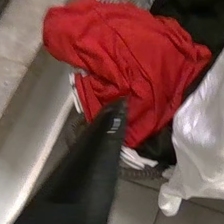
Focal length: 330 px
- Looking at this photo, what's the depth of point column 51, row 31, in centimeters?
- It's roughly 44.4 cm from the lens.
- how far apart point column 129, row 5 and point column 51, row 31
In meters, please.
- They're about 0.112 m apart.
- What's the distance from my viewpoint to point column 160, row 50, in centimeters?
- Maybe 41.0 cm.
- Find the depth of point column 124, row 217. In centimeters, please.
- I'd say 69.7 cm.
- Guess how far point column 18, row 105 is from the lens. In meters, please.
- It's 0.564 m away.
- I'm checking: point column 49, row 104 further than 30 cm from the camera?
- yes
